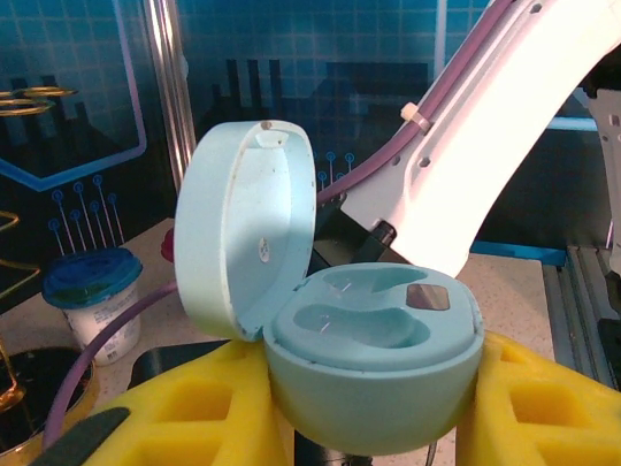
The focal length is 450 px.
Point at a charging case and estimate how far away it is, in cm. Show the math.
Location: (357, 360)
Edge pixels: (186, 172), (452, 426)
Size in pixels = √((452 − 186)² + (426 − 172)²) = 368 px
Actual size ≈ 5.8 cm
Depth = focal length × actual size / size in pixels = 450 × 5.8 / 368 = 7.1 cm
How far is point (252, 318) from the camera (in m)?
0.082
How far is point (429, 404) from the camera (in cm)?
6.7
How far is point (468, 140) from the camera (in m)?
0.212
